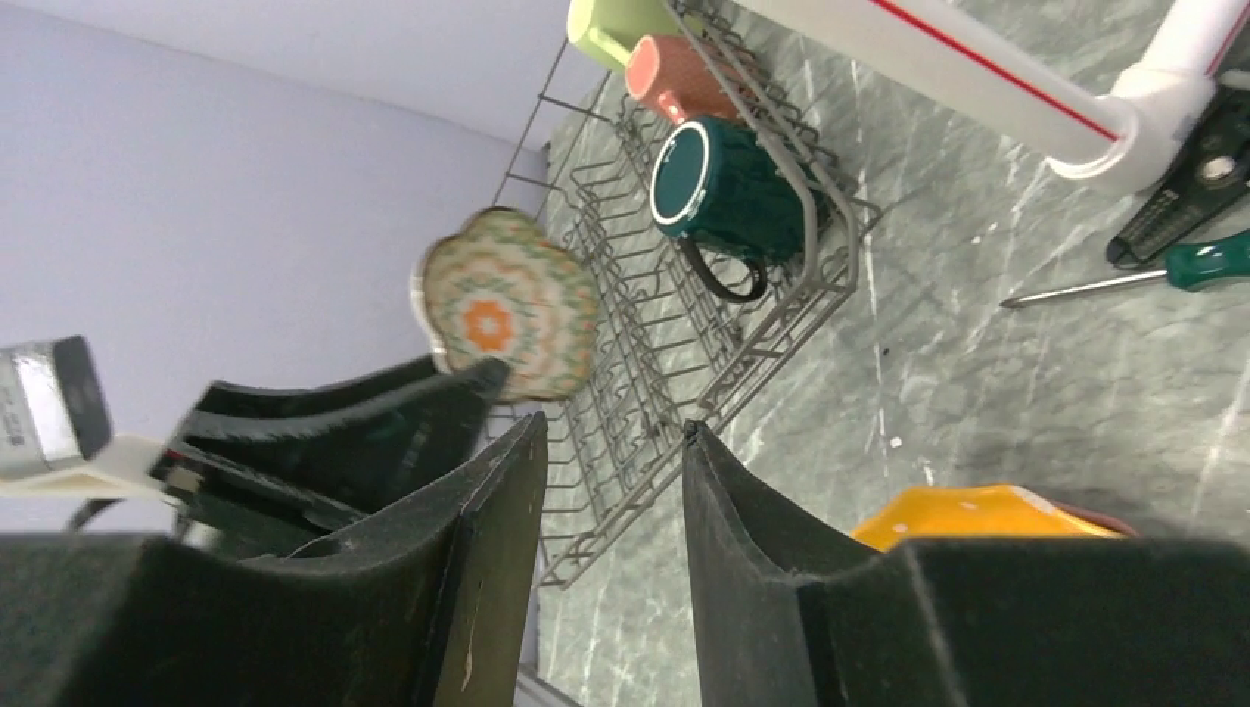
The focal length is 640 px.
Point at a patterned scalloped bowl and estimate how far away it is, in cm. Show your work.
Position in the image: (506, 295)
Edge pixels: (437, 243), (580, 386)
Size in pixels = √((580 - 437)² + (386 - 243)²) = 202 px
Physical size ≈ 9.8 cm
Depth = focal length · physical size / size in pixels = 640 · 9.8 / 202 = 31.0 cm
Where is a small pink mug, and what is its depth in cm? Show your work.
Position in the image: (669, 81)
Edge pixels: (648, 108), (706, 67)
Size in pixels = √((706 - 648)² + (108 - 67)²) = 71 px
Physical size ≈ 5.1 cm
Depth = focal length · physical size / size in pixels = 640 · 5.1 / 71 = 46.0 cm
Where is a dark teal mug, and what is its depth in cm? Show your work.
Position in the image: (727, 206)
Edge pixels: (669, 134), (772, 262)
Size in pixels = √((772 - 669)² + (262 - 134)²) = 164 px
Physical size ≈ 11.2 cm
Depth = focal length · physical size / size in pixels = 640 · 11.2 / 164 = 43.7 cm
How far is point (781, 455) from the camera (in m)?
0.452
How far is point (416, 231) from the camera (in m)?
0.827
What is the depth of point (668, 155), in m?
0.442
